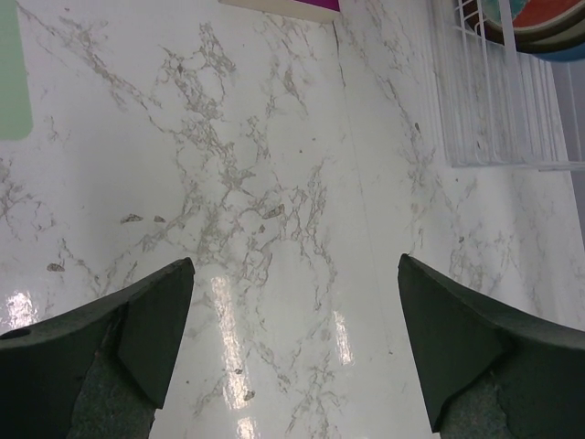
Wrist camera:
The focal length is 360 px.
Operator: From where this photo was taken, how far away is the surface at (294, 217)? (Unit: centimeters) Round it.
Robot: The depth is 36 cm.
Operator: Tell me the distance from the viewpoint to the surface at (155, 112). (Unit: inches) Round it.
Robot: It's roughly 12 in from the lens.
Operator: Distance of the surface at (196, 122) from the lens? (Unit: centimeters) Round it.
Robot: The camera is 32 cm from the surface at (196, 122).
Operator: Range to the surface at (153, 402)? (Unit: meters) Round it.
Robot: Approximately 0.11 m.
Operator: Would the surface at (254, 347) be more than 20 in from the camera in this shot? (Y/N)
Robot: N
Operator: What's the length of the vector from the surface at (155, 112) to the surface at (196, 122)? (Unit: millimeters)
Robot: About 35 mm.
